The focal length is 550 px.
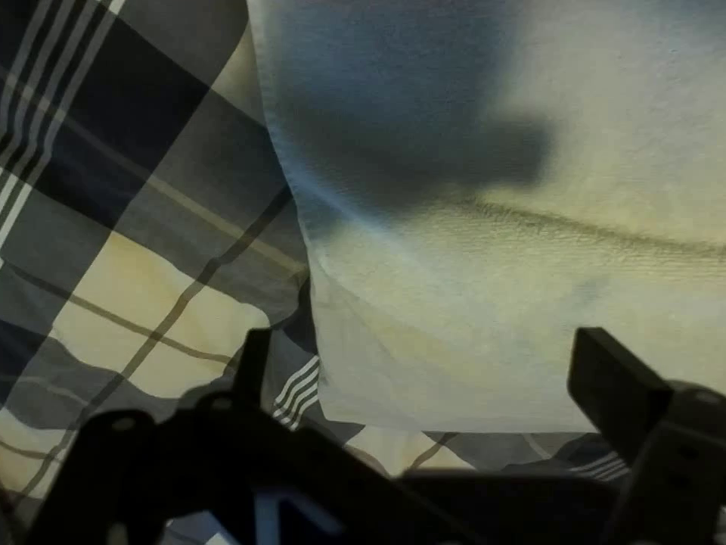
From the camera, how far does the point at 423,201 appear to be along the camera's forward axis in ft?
1.014

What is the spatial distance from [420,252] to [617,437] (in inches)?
7.46

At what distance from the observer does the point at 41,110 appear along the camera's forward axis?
0.336 metres

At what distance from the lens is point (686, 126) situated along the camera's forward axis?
0.271m

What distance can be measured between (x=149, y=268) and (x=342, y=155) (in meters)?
0.215

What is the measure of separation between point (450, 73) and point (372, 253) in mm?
113

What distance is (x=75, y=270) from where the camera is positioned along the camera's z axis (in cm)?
42.7

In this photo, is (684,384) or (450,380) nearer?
(684,384)

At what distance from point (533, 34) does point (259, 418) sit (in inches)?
8.57

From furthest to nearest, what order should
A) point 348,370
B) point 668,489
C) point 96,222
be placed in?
point 348,370
point 96,222
point 668,489

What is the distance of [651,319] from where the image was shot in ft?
1.048

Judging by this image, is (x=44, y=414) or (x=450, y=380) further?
(x=44, y=414)

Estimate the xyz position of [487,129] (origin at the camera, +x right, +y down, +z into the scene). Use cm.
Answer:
(6.2, -7.2, 28.3)

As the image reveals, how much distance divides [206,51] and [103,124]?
8.6 centimetres

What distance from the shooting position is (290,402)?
54.8cm

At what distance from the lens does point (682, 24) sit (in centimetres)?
24.3

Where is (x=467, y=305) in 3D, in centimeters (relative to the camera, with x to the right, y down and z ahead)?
(6.1, 1.9, 33.0)

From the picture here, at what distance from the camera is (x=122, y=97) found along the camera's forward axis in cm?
32.6

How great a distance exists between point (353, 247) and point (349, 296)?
6.0cm

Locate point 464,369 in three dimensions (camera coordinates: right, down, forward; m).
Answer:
(0.072, 0.070, 0.405)

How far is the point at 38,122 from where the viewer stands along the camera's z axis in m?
0.343

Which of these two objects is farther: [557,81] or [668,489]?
[557,81]

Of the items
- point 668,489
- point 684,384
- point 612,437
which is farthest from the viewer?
point 684,384
